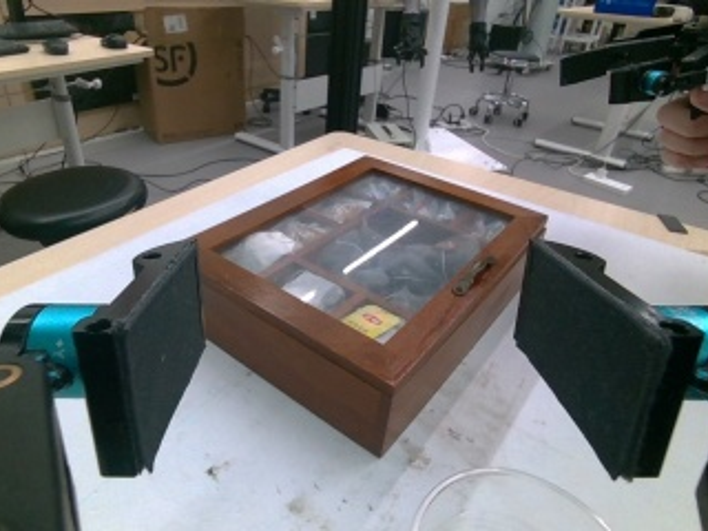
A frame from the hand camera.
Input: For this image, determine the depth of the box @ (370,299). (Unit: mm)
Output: 322 millimeters
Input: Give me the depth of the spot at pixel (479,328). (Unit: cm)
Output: 35.8 centimeters
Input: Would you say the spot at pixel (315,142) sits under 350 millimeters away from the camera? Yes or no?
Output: No
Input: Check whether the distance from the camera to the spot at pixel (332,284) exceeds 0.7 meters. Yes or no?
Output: No
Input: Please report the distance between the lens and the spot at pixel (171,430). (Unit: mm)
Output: 278 millimeters
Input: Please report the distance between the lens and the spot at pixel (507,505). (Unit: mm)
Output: 264 millimeters
